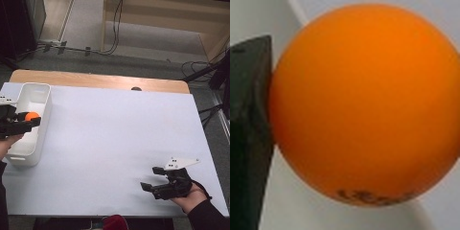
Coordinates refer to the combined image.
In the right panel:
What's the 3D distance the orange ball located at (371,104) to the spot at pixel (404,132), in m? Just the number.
0.007
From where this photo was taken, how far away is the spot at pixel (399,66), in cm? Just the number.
8.3
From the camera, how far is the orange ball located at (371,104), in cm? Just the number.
8.1
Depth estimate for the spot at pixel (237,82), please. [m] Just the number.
0.085
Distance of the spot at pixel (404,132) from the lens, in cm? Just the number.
8.1
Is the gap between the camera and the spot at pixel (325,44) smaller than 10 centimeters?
Yes.
